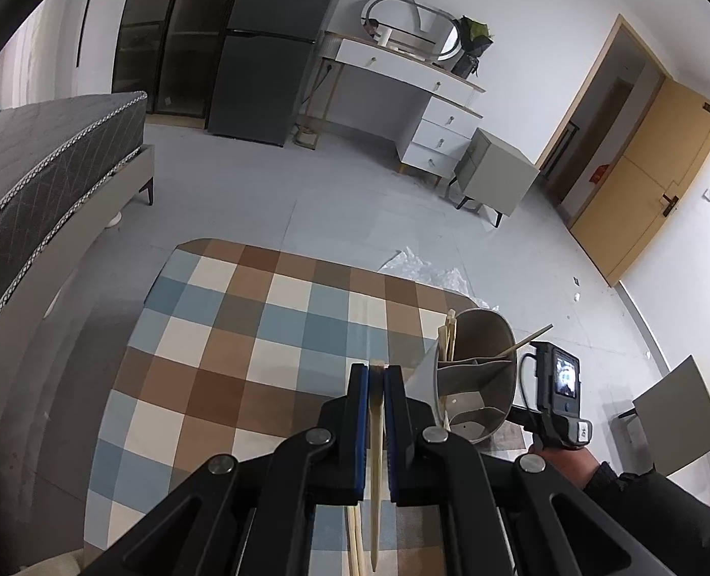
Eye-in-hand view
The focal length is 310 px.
the depth at the worktop near (233, 338) in meters? No need to be exact.
Answer:
0.4 metres
Can you tell how far the grey holder near (481, 374) is from the camera in meters? No need to be exact.
Answer:
0.3 metres
Depth to pixel (218, 114), please. Use meters. No need to be exact.
Answer:
1.4 metres
Find the distance between pixel (578, 425) and the camera. Use meters. No need to be exact.
Answer:
0.3 metres
Pick the farther one: pixel (610, 313) or pixel (574, 219).
Answer:
pixel (574, 219)
What depth would a depth sensor at the camera report for pixel (420, 171) in meters? No need to be exact.
Answer:
1.9 metres
